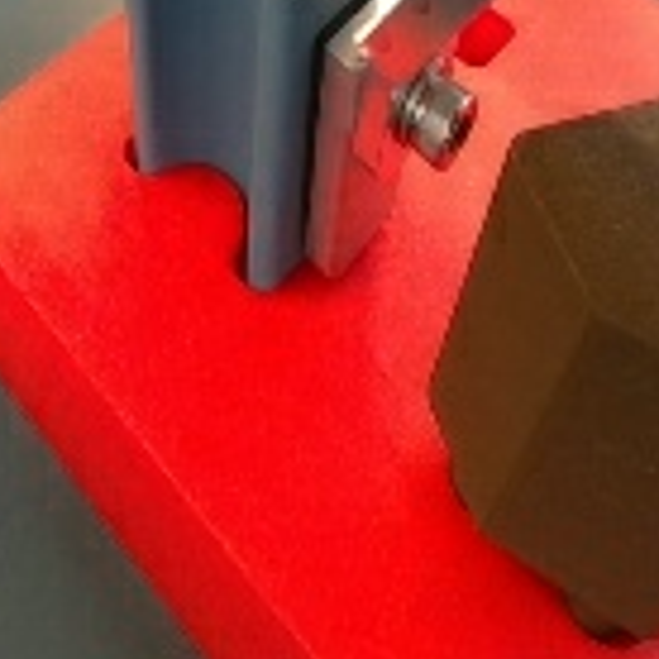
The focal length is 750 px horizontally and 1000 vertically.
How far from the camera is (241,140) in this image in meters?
0.140

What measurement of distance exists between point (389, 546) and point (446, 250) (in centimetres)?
4.8

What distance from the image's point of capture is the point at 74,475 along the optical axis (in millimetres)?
166

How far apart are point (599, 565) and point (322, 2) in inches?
2.68

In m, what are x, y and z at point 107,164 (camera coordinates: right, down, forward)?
(-0.045, -0.025, 0.146)

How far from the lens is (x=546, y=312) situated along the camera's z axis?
0.290 feet

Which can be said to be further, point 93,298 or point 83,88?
point 83,88

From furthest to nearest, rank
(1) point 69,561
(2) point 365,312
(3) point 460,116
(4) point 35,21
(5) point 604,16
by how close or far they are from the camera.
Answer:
(4) point 35,21 > (5) point 604,16 > (1) point 69,561 > (2) point 365,312 > (3) point 460,116

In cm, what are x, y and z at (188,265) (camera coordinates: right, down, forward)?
(-2.6, -0.9, 13.8)

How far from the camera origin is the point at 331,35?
11.1 cm

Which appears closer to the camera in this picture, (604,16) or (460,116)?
(460,116)

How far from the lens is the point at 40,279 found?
0.132m

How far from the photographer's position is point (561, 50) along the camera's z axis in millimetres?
181

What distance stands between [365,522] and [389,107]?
0.159 feet

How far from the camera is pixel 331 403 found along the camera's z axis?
0.129 metres

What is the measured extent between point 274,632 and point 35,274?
0.211 feet

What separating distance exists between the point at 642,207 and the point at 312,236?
59 millimetres

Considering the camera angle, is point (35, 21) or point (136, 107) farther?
point (35, 21)

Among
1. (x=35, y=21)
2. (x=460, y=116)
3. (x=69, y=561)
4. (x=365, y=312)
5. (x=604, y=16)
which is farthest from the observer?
(x=35, y=21)

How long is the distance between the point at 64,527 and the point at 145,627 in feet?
0.084

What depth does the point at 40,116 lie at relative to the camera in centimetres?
15.0

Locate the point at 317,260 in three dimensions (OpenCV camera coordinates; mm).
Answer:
(-2, -9, 135)

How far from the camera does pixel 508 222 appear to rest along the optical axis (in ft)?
0.305
